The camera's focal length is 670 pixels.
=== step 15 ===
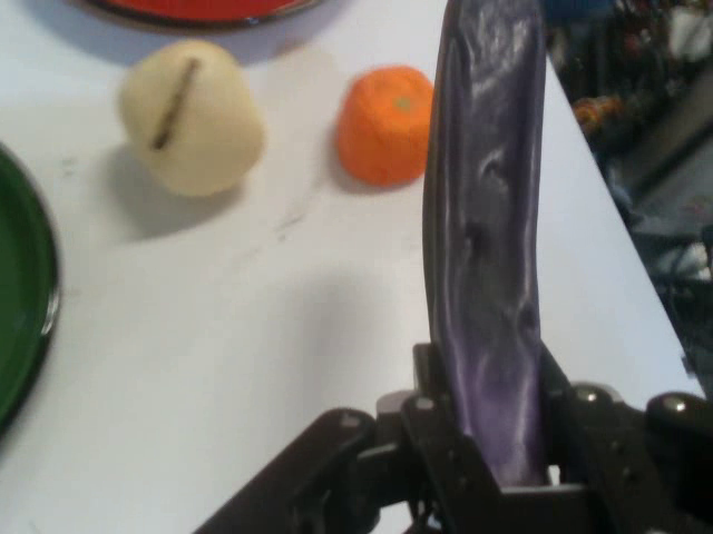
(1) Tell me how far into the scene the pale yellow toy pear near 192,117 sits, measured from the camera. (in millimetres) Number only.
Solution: 315
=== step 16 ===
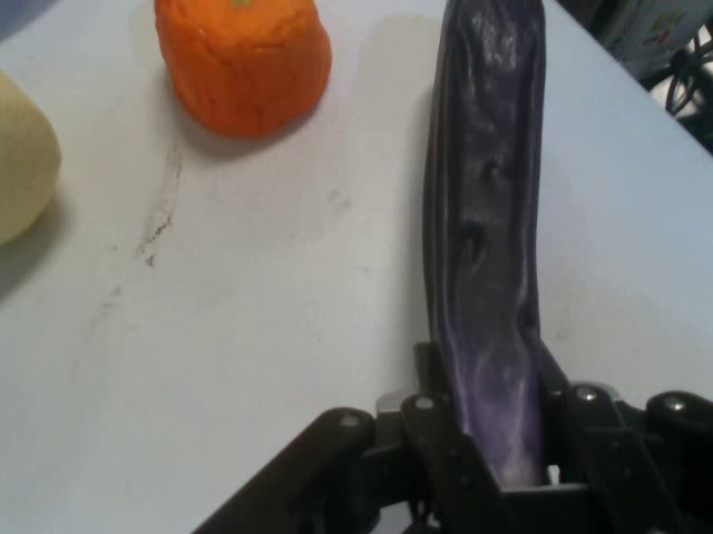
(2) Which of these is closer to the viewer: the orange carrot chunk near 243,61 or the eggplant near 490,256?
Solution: eggplant
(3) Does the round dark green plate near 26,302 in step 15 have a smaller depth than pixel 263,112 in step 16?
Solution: no
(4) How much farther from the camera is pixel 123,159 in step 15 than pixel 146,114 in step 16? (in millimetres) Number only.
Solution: 118
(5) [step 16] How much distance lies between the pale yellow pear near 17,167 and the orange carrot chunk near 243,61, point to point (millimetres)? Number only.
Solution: 81
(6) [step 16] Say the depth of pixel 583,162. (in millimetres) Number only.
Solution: 272
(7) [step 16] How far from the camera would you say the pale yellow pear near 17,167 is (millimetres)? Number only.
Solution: 208
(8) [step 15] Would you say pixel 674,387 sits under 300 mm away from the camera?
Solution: no
